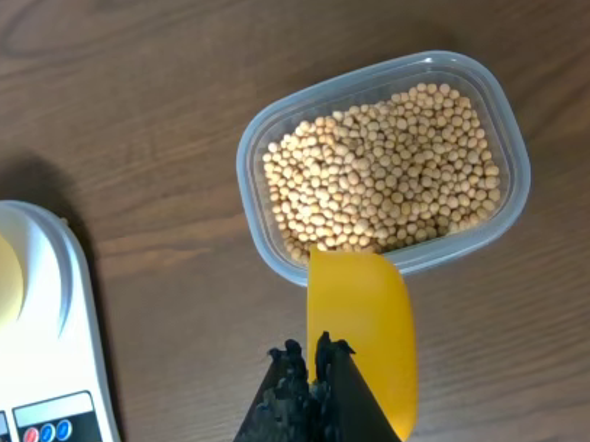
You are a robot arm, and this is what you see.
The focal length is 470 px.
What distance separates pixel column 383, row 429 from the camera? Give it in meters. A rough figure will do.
It's roughly 0.06 m from the lens.

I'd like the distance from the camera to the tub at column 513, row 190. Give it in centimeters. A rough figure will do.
About 25 cm.

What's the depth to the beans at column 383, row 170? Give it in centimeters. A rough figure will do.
The beans at column 383, row 170 sits about 28 cm away.

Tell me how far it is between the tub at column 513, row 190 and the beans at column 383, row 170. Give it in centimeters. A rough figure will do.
They're about 7 cm apart.

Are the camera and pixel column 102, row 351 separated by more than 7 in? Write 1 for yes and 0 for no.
1

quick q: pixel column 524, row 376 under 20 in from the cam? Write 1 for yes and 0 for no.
1

